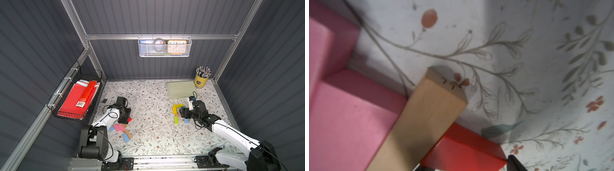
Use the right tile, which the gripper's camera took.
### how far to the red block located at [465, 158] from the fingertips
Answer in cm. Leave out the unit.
2.1

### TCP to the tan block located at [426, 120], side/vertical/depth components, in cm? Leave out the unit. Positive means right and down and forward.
[-2.2, -5.1, -1.5]

